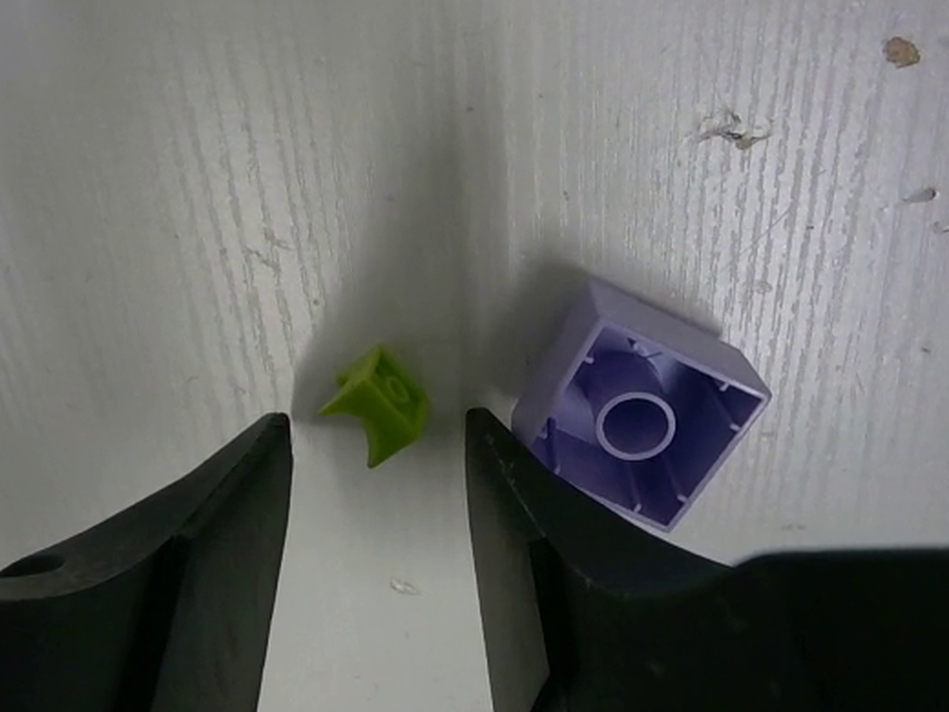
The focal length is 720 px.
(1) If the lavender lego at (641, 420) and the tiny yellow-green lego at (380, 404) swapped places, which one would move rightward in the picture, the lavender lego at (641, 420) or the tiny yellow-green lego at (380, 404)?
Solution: the tiny yellow-green lego
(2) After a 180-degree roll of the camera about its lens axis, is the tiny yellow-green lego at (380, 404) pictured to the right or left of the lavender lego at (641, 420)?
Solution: right
